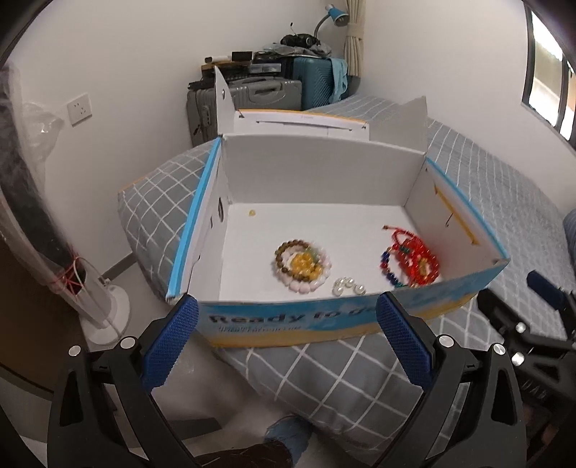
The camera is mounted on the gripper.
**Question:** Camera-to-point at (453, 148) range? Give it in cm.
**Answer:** 73.9 centimeters

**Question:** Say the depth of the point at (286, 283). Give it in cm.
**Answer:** 26.1 centimeters

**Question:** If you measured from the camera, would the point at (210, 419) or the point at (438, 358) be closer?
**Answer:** the point at (438, 358)

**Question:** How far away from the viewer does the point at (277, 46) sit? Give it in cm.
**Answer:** 76.1 centimeters

